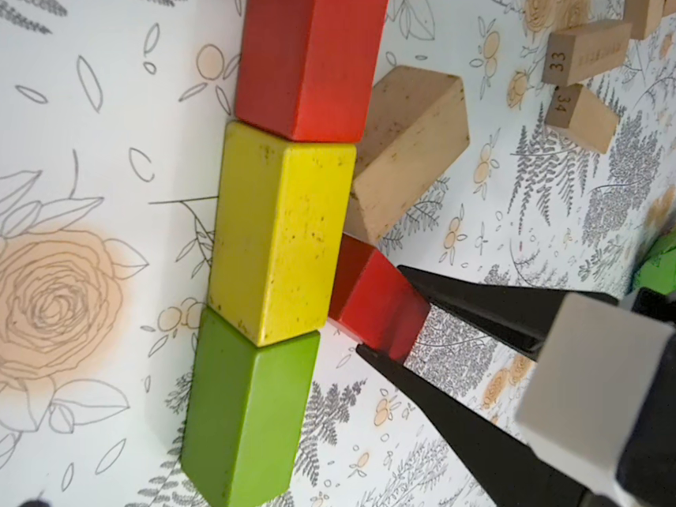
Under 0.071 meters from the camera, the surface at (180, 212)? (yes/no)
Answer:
no
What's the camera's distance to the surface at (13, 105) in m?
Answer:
approximately 0.12 meters
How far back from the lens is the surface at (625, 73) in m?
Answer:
approximately 0.38 meters
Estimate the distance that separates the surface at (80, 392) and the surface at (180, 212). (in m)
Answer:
approximately 0.06 meters
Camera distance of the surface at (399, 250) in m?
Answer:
approximately 0.25 meters
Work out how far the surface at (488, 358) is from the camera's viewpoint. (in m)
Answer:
approximately 0.37 meters
